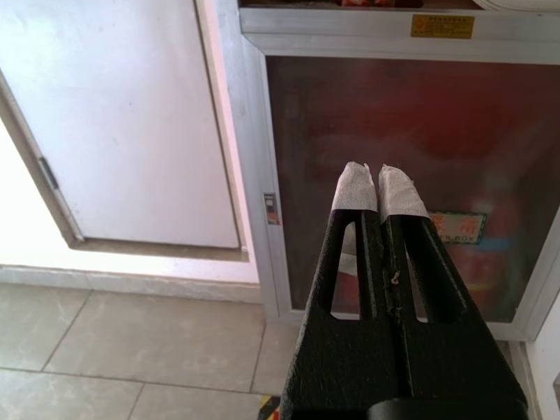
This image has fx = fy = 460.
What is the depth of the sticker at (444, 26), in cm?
69.0
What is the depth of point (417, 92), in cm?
77.0
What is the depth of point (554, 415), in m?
1.019
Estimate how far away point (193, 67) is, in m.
1.018
